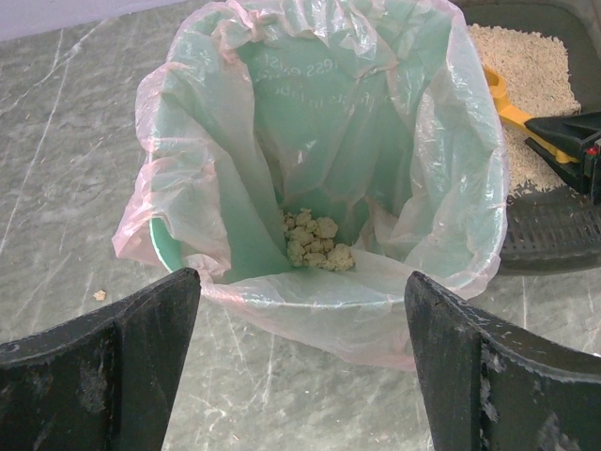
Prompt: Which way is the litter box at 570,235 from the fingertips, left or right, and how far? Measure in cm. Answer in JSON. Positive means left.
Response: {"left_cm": -27.4}

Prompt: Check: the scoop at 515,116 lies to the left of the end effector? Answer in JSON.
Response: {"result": false}

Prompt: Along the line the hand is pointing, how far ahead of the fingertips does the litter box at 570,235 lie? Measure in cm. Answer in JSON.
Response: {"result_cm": 18.5}

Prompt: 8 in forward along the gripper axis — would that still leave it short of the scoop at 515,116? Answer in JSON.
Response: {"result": true}

